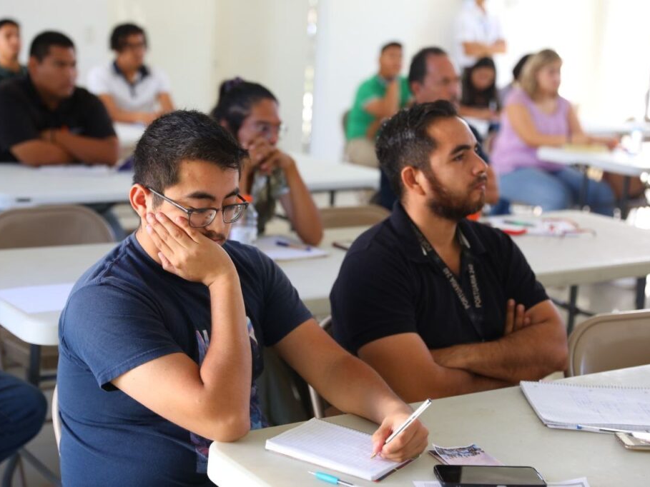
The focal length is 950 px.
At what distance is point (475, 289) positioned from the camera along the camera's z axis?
8.12ft

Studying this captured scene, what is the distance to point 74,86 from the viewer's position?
4.65 m

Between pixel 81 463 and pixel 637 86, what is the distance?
10.6 metres

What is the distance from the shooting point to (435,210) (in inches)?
99.5

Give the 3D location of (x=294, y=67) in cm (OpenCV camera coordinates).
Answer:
(-30, -174, 942)

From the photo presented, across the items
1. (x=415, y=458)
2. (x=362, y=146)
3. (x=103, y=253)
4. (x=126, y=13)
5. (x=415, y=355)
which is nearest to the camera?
(x=415, y=458)

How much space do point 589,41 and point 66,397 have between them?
10.2 meters

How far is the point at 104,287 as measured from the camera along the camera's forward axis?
5.55 feet

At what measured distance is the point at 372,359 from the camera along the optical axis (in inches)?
89.6

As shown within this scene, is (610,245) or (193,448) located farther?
(610,245)

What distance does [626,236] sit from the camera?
372cm

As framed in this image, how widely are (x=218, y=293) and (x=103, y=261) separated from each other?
0.23 meters

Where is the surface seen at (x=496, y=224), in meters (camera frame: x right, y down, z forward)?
(0.68, -0.08, 3.81)

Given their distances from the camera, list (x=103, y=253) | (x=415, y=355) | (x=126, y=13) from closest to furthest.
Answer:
(x=415, y=355) → (x=103, y=253) → (x=126, y=13)

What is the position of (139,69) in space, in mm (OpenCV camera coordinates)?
(-1310, -1231, 6734)

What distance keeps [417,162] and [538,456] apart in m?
1.12

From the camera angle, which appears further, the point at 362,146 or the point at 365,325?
the point at 362,146

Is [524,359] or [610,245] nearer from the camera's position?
[524,359]

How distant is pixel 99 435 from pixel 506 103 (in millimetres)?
4748

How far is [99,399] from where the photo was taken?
5.64 feet

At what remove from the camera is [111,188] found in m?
4.02

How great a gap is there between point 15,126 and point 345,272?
258 cm

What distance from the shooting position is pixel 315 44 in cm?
923
